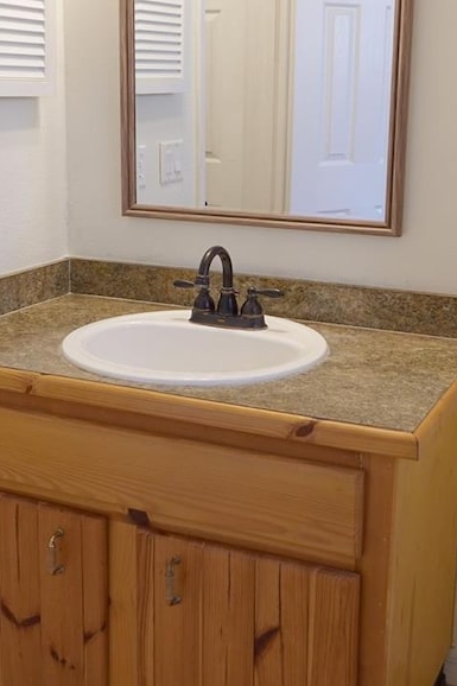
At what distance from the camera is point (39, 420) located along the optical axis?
1700mm

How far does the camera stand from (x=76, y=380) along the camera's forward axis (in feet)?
5.32

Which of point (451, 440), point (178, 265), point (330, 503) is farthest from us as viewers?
point (178, 265)

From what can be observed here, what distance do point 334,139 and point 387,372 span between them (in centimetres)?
51

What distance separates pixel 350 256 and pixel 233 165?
1.05 feet

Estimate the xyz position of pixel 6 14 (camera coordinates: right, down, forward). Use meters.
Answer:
(-0.45, -0.66, 1.89)

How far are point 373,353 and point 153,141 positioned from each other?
702 mm

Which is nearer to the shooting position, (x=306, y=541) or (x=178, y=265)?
(x=306, y=541)

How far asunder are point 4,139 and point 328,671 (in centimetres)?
123

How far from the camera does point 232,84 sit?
199 centimetres

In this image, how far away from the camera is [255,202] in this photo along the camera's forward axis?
6.62 feet

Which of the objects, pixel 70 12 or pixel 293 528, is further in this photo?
pixel 70 12

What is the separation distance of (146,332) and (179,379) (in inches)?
15.2

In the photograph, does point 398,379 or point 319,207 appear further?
point 319,207

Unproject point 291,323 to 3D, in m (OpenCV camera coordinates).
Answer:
(0.13, -0.04, 1.93)

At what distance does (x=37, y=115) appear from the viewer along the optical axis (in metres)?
2.10

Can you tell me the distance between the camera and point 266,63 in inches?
76.4

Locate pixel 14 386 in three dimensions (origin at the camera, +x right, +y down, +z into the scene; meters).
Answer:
(-0.37, 0.07, 1.67)

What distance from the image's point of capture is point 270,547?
1567mm

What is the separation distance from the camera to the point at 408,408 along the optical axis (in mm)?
1510

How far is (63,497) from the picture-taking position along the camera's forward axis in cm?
173

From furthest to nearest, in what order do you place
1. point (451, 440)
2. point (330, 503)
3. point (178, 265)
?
point (178, 265) → point (451, 440) → point (330, 503)

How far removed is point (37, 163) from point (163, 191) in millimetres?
289
